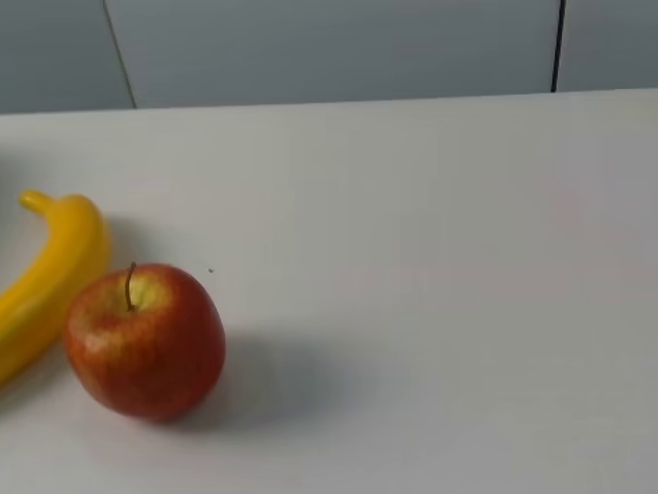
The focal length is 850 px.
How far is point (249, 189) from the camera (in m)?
0.593
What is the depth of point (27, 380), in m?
0.487
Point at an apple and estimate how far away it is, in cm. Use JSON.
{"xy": [143, 330], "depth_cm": 41.8}
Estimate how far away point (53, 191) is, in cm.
60.4
